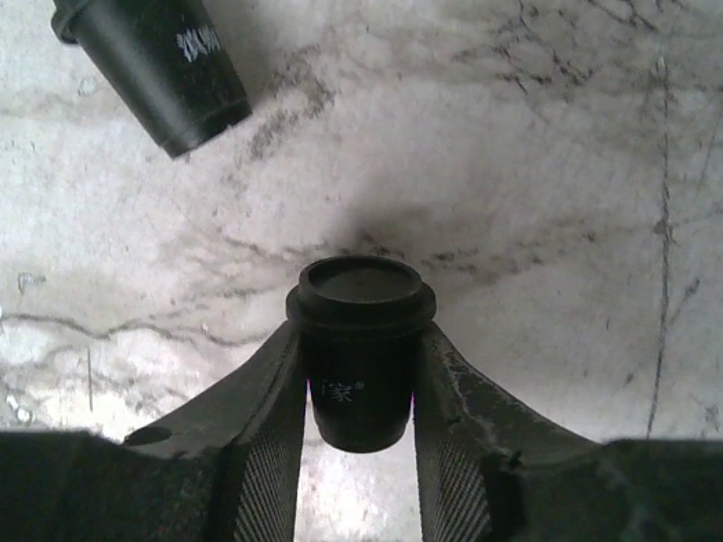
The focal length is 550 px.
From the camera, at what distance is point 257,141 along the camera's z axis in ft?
0.489

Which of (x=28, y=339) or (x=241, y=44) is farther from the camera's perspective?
(x=28, y=339)

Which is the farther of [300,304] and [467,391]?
[300,304]

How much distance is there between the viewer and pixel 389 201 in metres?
0.149

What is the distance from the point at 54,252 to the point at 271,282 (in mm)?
66

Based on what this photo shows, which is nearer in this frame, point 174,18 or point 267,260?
point 174,18

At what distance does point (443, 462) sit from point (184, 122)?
9.4cm

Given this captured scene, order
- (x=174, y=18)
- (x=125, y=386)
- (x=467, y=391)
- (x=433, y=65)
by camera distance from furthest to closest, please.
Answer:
(x=125, y=386) → (x=433, y=65) → (x=174, y=18) → (x=467, y=391)

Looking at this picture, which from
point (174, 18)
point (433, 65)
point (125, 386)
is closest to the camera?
point (174, 18)

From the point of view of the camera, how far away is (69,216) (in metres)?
0.158

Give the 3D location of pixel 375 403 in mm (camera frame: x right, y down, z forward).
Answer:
(3, 32, 132)

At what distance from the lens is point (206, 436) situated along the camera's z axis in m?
0.074

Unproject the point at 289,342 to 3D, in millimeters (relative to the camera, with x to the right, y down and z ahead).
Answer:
(-16, 16, 125)

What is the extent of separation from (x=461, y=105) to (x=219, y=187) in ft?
0.229

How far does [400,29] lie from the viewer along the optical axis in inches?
5.53

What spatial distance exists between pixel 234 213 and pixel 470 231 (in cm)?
6.6

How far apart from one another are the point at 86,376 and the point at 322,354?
86 millimetres

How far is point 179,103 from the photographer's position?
0.124 meters

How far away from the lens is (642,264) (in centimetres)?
14.6

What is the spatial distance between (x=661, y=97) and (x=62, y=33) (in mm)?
145

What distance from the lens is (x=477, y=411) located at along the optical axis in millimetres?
86

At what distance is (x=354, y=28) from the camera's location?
0.464 ft

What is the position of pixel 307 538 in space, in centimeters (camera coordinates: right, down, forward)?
(-1.7, 8.4, 17.0)
